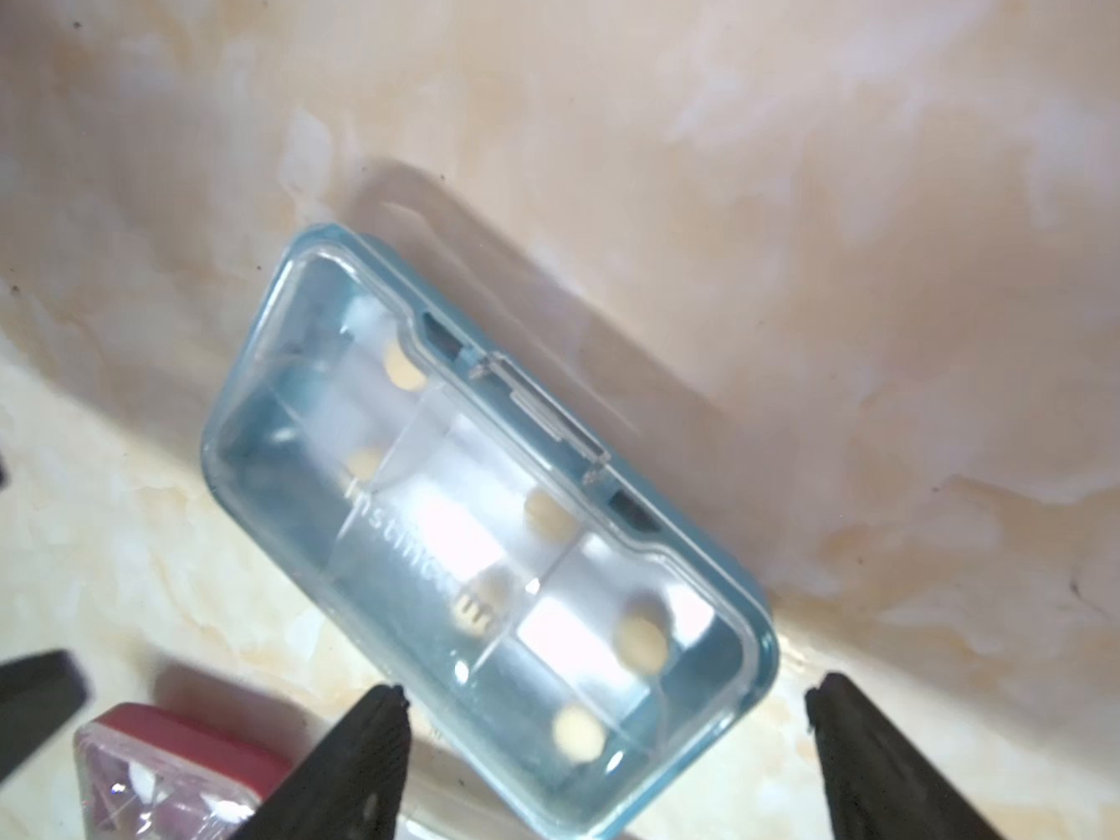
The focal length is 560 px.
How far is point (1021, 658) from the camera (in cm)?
10.3
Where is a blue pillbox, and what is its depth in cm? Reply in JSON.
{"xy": [486, 535], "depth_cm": 13.1}
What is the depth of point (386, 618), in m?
0.125
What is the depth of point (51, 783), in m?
0.198
